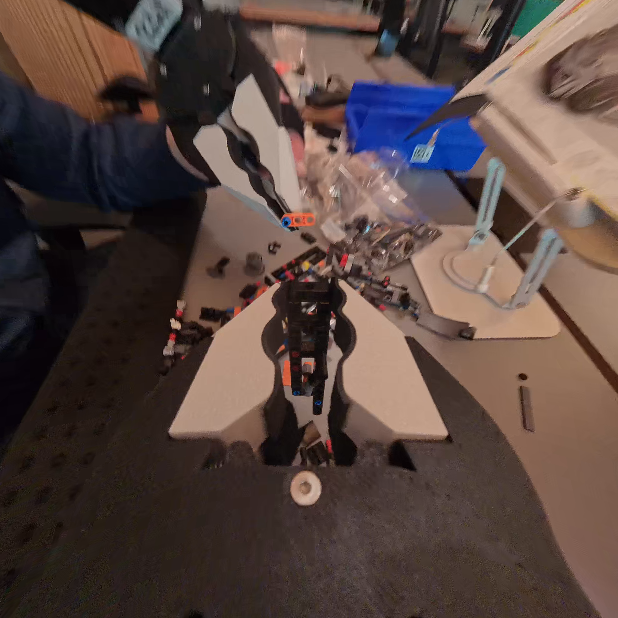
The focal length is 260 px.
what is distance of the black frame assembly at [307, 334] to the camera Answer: Approx. 15.3 cm.
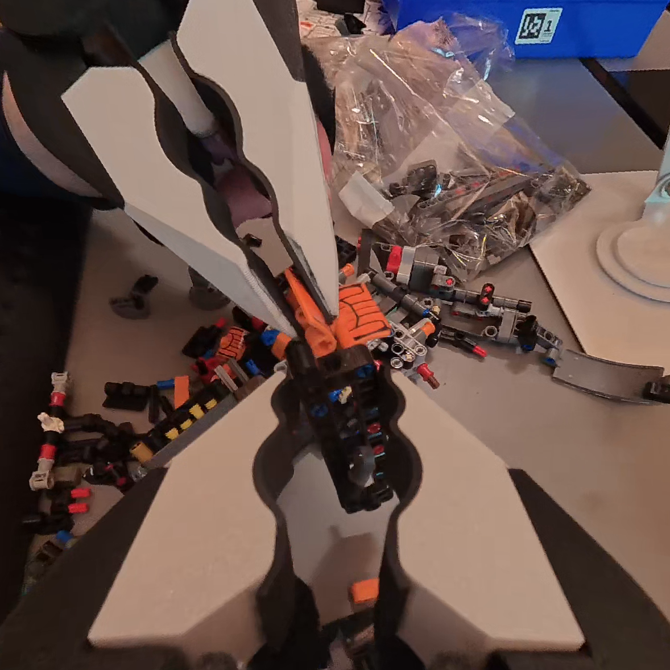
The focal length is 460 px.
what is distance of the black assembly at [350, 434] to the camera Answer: Approx. 13.2 cm.
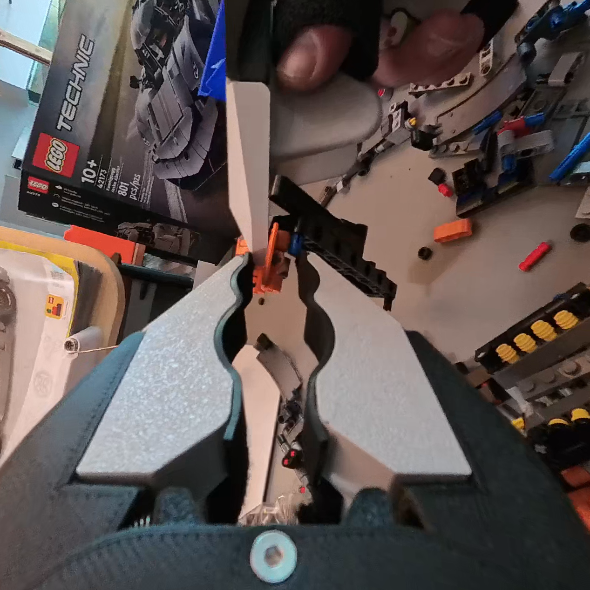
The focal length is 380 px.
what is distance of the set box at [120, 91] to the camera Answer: Approx. 44.6 cm.
